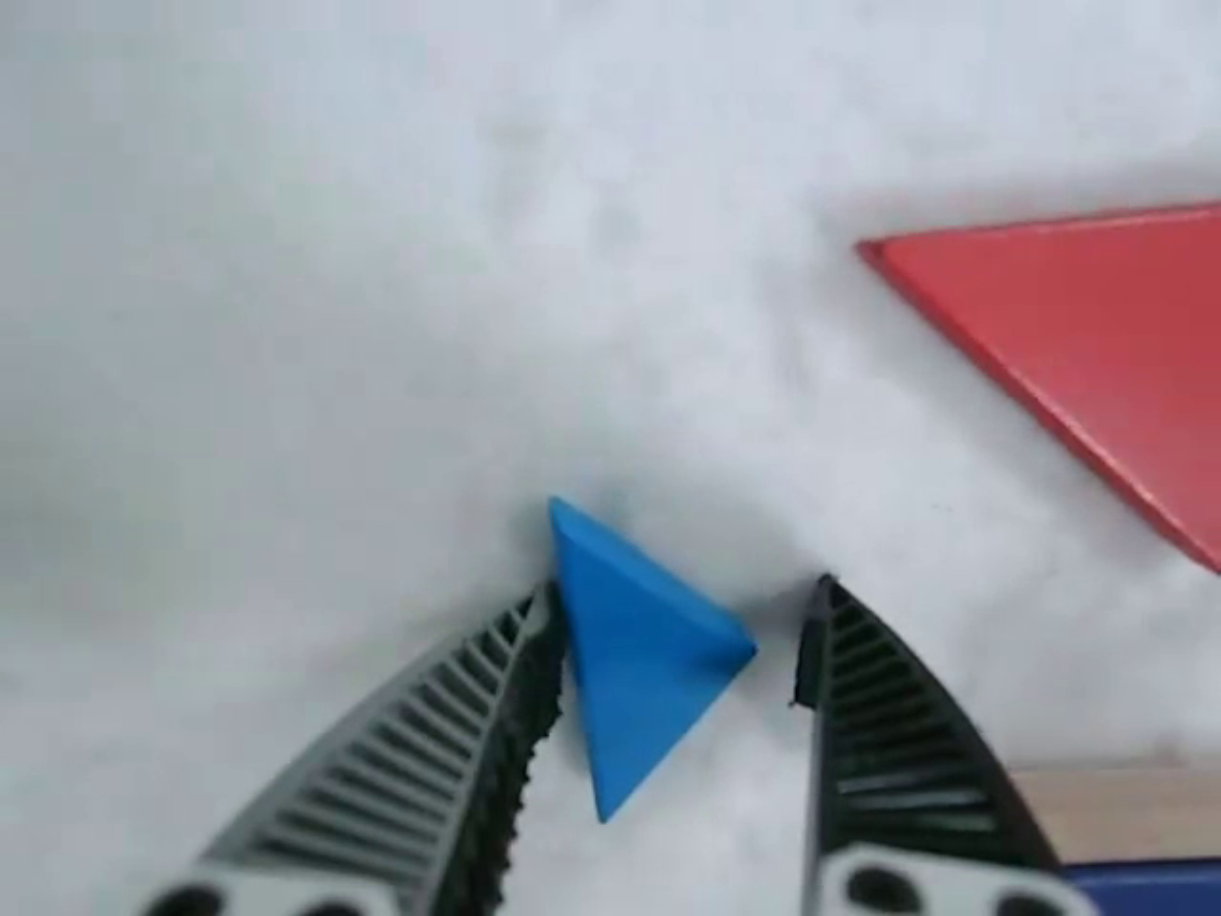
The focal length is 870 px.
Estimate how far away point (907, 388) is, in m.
0.125
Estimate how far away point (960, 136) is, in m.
0.114
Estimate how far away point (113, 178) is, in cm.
11.3
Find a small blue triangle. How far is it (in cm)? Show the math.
Pixel: (640, 659)
Edges: (572, 661), (747, 631)
Size in the image = sqrt((747 - 572)**2 + (661 - 631)**2) = 178 px
Actual size ~ 2.7 cm
Distance from the camera = focal length * actual size / size in the image = 870 * 2.7 / 178 = 13.2 cm
